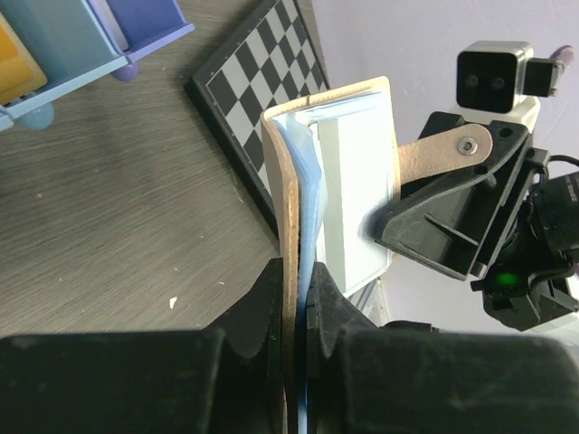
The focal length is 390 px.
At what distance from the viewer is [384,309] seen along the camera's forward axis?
867 millimetres

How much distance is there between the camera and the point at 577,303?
33.8 centimetres

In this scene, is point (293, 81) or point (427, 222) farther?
point (293, 81)

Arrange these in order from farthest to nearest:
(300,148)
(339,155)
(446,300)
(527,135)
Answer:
(446,300)
(527,135)
(339,155)
(300,148)

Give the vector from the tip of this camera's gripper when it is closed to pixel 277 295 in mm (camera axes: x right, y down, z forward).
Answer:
(-4, 2, -45)

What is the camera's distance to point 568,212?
0.27 m

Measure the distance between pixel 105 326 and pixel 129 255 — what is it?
0.05 meters

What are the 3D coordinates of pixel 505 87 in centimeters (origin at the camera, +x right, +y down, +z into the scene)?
(14.4, -8.6, 25.4)

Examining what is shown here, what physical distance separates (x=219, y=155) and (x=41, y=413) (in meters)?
0.39

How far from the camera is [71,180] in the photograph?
0.850ft

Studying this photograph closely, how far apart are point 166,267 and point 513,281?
28.8 cm

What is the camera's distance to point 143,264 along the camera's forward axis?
30.4cm

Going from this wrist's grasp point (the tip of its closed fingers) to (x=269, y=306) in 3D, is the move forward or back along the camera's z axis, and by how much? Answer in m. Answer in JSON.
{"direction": "back", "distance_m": 0.055}

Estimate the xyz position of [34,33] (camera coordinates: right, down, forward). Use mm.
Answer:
(-140, -101, 216)

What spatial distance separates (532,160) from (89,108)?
0.30 meters

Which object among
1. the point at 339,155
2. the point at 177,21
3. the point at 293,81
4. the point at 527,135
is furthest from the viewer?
the point at 293,81

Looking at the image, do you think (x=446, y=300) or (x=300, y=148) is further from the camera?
(x=446, y=300)

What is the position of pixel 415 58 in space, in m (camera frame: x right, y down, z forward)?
(0.223, -0.280, 0.680)

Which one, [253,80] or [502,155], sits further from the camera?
[253,80]

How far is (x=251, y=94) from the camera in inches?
17.07

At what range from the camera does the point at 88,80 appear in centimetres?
19.2

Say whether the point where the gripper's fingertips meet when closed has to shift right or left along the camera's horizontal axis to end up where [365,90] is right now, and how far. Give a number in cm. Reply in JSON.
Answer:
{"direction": "right", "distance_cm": 3.4}

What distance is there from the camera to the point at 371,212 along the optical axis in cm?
19.7

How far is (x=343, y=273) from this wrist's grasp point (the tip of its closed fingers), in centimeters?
5.0

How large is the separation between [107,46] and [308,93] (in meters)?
0.40

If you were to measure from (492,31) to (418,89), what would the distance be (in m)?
0.14

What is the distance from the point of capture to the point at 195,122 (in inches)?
14.87
